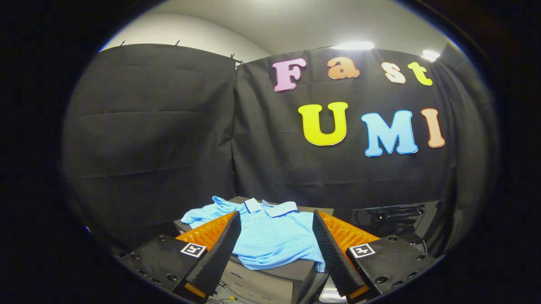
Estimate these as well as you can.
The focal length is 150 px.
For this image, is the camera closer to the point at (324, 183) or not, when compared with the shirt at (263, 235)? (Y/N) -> N
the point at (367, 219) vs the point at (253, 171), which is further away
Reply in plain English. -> The point at (253, 171) lies farther out.
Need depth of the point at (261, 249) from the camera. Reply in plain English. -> The camera is 21.2 centimeters from the point at (261, 249).
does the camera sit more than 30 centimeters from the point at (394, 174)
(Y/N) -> Y
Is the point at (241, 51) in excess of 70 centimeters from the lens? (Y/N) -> Y
